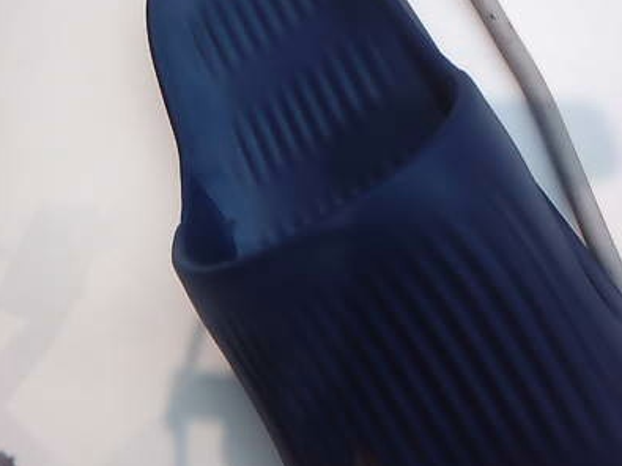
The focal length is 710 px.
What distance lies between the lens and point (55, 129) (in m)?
0.311

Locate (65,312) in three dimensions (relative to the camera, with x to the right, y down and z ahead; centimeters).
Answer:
(-10.3, 3.3, 29.6)

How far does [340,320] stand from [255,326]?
2.5 cm

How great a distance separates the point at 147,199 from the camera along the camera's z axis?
29.0 centimetres

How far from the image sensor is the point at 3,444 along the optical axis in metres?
0.298

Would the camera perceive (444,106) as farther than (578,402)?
Yes

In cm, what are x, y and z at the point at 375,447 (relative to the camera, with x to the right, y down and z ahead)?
(1.6, 5.4, 18.7)

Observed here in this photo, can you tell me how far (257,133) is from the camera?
24.6 centimetres

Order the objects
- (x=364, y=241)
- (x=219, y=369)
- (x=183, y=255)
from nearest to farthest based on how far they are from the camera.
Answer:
1. (x=364, y=241)
2. (x=183, y=255)
3. (x=219, y=369)

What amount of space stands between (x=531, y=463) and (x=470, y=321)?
0.035 meters

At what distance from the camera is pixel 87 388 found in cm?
28.8

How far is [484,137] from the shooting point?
0.580 ft

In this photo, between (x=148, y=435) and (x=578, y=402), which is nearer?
(x=578, y=402)

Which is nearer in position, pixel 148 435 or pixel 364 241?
pixel 364 241

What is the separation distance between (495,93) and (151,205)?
0.456ft

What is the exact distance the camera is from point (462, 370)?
17.5 centimetres

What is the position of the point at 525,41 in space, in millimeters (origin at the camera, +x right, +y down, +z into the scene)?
(73, -65, 248)

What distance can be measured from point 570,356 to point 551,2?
0.430ft

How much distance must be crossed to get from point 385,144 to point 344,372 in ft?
0.260

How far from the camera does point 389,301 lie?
17.4 cm

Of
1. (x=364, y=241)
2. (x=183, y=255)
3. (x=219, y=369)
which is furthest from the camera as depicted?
(x=219, y=369)

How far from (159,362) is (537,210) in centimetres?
16.1

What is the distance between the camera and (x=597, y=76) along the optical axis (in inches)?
9.40
